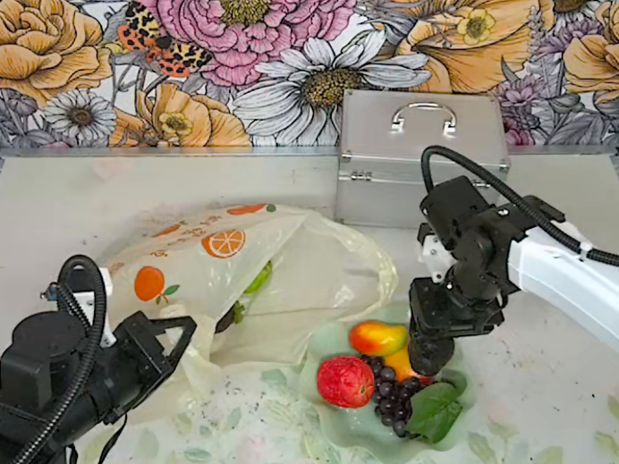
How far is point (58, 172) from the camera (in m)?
1.24
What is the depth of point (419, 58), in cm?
113.6
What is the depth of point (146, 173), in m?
1.23
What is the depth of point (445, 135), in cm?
106.4
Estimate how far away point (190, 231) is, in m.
0.92
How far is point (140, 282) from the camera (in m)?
0.83
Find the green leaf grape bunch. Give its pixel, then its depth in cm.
(425, 410), 83.9 cm
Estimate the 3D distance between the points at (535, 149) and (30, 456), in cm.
108.7
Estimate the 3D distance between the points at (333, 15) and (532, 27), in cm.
32.3
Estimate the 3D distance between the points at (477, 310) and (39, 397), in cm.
47.7
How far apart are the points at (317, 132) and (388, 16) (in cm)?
27.4
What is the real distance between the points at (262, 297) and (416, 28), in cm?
49.6
